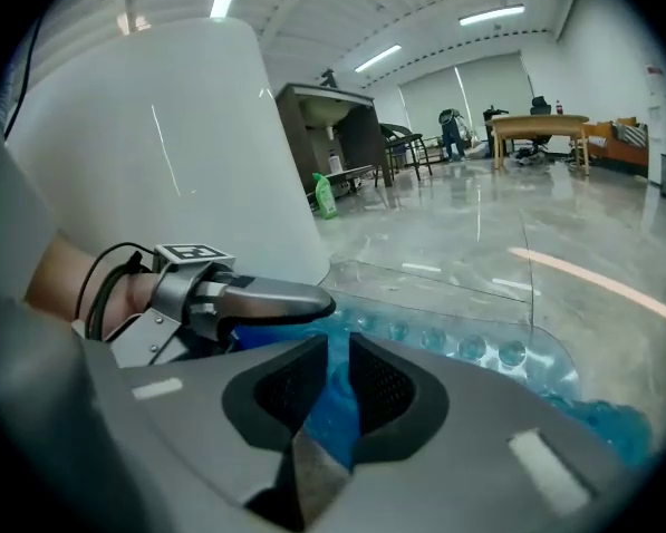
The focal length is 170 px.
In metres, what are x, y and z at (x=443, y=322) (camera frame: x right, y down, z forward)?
(0.131, 0.070, 0.176)

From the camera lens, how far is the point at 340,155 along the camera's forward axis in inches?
52.60

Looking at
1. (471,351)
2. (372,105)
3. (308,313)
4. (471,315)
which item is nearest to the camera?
(308,313)

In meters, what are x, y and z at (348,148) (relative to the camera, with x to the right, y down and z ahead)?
(0.134, -1.043, 1.290)

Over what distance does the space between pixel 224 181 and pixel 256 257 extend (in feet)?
0.41

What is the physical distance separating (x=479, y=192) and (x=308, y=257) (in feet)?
2.61

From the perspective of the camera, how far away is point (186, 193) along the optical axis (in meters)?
0.17

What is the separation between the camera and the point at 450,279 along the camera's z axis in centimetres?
23.4

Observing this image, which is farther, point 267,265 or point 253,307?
point 267,265

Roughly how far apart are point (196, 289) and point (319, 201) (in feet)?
2.44

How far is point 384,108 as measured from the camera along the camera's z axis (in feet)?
11.13

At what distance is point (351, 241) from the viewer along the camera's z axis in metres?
0.49

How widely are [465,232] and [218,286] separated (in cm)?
46.4

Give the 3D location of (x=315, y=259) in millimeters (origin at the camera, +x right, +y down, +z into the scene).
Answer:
(-35, -14, 331)

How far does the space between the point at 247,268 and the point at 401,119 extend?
5.51m

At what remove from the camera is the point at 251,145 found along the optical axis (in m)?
0.21

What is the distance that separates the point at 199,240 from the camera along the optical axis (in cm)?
19.9

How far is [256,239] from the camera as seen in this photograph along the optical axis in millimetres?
251

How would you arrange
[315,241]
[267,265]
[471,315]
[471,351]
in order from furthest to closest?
[315,241]
[267,265]
[471,315]
[471,351]

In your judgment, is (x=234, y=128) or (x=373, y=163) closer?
(x=234, y=128)

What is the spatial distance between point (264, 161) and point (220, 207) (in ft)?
0.33

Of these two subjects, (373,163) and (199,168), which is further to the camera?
(373,163)

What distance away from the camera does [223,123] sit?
173 millimetres
